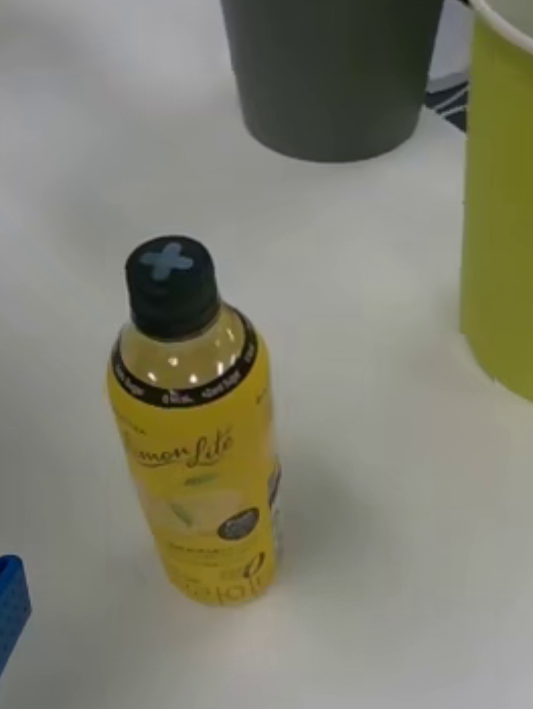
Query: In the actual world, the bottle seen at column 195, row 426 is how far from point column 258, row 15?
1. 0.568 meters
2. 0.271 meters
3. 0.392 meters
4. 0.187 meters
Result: 3
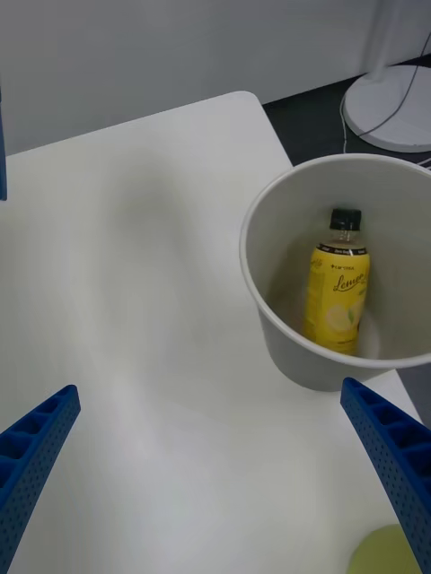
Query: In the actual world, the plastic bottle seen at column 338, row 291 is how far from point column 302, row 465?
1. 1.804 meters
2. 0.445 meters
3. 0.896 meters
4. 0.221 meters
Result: 4
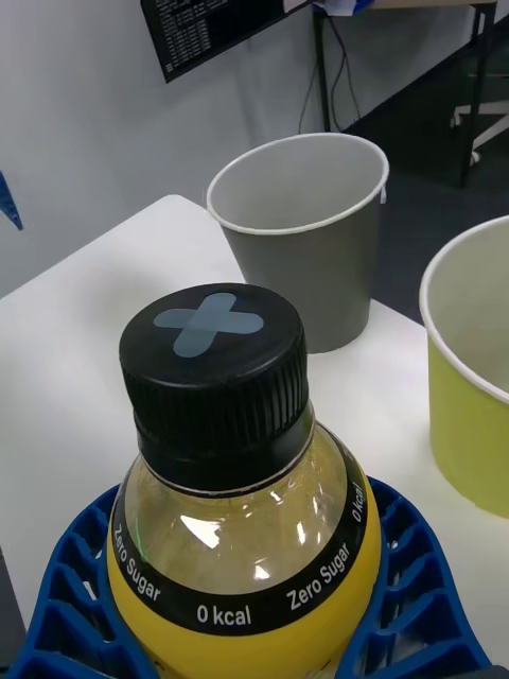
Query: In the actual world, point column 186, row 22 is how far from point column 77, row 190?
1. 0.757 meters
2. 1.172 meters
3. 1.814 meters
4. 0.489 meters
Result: 1
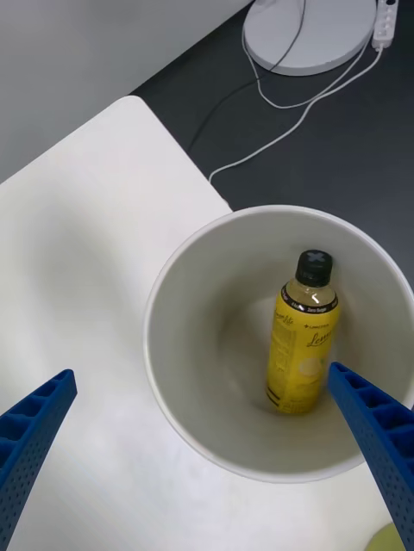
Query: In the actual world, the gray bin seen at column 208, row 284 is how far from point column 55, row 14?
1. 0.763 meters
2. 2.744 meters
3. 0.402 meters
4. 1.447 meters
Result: 4
